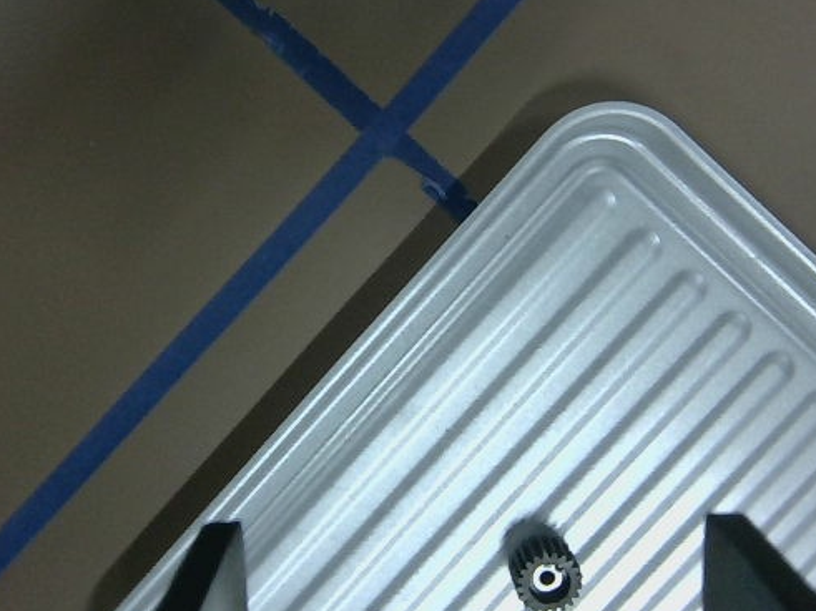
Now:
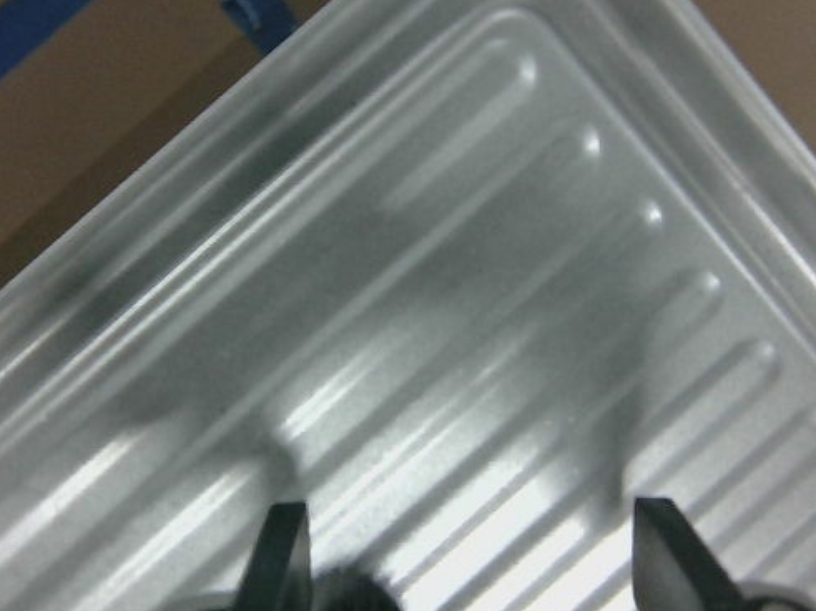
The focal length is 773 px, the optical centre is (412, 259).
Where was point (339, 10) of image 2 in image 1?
[499, 190]
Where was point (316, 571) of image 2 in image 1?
[511, 523]
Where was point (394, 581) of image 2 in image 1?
[559, 525]
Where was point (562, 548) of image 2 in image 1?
[663, 496]
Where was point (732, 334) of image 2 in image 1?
[759, 350]
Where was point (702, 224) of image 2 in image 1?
[732, 284]
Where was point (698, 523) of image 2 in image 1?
[750, 472]
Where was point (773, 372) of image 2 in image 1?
[789, 371]
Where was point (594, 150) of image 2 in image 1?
[658, 246]
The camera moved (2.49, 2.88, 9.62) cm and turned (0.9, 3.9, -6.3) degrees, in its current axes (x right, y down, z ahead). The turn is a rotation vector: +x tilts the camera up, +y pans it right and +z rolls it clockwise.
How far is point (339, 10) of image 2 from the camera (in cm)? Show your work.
Match in image 1: (499, 190)
Lens distortion: small
Corrected for the turn = (499, 190) rotated by (-0.9, -3.9, 6.3) degrees = (452, 210)
Disparity in y = 210 - 10 = 200 px
Pixels from centre = 210 - 259 = -49 px
Depth = (focal length * move down - pixels from centre * move ahead) / disparity = (773 * 2.88 - (-49) * 9.62) / 200 = (2226.24 - (-471.38)) / 200 = 2697.62 / 200 = 13.5 cm
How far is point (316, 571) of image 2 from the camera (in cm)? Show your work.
Match in image 1: (511, 523)
Lens distortion: small
Corrected for the turn = (511, 523) rotated by (-0.9, -3.9, 6.3) degrees = (428, 542)
Disparity in x = 428 - 316 = 112 px
Pixels from centre = 428 - 412 = 16 px
Depth = (focal length * move right - pixels from centre * move ahead) / disparity = (773 * 2.49 - 16 * 9.62) / 112 = (1924.77 - 153.92) / 112 = 1770.85 / 112 = 15.8 cm
